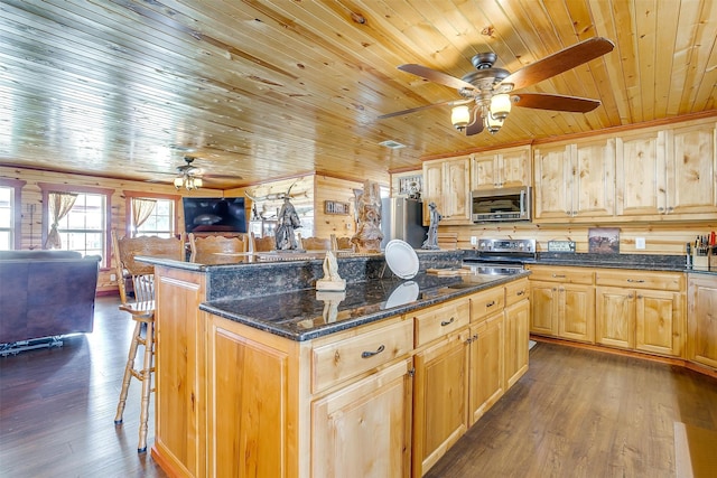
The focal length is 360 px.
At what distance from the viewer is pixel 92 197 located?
23.4 ft

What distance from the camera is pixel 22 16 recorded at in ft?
6.39

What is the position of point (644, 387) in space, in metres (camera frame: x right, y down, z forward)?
(2.27, 1.18, 2.84)

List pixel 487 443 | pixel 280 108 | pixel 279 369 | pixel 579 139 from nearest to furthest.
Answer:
pixel 279 369 < pixel 487 443 < pixel 280 108 < pixel 579 139

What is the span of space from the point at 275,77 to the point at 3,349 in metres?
3.84

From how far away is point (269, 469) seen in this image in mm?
1171

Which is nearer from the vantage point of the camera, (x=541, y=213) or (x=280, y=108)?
(x=280, y=108)

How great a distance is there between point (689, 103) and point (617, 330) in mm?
2187

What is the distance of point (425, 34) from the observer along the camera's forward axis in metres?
2.13

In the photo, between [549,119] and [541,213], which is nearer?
[549,119]

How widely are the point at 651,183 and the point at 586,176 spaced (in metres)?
0.58

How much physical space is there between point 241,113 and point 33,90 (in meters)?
1.62

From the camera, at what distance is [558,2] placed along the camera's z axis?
6.09ft

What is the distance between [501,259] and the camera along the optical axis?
4406mm

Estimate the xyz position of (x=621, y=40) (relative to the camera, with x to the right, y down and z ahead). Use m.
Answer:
(1.61, -1.21, 2.19)

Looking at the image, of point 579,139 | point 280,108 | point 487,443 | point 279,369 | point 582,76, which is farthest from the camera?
point 579,139

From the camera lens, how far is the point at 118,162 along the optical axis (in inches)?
228

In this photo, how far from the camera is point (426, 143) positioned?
4.57 m

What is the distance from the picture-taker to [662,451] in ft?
6.57

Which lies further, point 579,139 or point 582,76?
point 579,139

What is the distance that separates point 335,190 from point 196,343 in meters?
5.65

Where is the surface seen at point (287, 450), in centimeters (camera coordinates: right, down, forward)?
(-22, 65, 111)

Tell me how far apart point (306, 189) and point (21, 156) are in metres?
4.33
